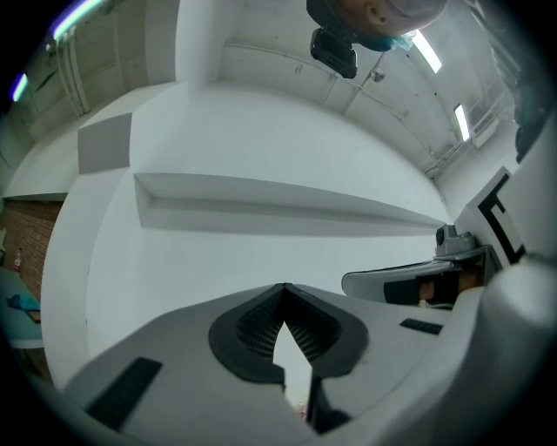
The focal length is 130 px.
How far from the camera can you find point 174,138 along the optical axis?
1.448 feet

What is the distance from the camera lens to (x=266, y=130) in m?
0.632

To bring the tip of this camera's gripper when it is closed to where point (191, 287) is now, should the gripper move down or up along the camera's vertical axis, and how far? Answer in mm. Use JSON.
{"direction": "down", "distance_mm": 175}

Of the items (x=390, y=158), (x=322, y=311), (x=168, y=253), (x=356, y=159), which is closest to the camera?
(x=322, y=311)

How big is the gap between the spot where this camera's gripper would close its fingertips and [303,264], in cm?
45.2

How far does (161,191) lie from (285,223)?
57.0 cm

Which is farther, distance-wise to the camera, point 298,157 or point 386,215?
point 386,215

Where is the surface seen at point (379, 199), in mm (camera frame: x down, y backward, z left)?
(-134, -668, -593)

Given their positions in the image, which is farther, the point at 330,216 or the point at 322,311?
the point at 330,216

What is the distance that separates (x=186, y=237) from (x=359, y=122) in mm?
2609

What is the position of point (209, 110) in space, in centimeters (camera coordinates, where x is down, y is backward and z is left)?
(-68.8, -60.8, 43.7)

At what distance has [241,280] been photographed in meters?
0.440

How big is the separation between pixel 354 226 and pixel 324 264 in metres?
0.336

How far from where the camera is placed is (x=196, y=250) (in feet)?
1.441

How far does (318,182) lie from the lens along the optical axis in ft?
1.789

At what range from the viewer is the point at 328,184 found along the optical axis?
1.846ft

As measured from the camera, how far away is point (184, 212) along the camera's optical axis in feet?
1.598

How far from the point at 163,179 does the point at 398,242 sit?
1.447 metres

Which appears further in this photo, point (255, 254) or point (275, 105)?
point (275, 105)

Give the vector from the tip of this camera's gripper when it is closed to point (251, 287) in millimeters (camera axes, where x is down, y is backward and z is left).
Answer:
(183, -330, 109)

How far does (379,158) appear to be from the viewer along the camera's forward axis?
1.052m

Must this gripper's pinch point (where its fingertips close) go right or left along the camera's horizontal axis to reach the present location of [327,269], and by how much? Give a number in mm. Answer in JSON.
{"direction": "right", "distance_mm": 206}

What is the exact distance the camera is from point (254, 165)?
0.483m

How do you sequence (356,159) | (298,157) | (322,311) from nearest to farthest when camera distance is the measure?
(322,311), (298,157), (356,159)

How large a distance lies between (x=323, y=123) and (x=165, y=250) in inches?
54.63

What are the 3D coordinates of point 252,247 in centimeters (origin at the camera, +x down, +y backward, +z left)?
(10.4, -50.8, 10.8)

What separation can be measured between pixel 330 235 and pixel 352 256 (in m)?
0.169
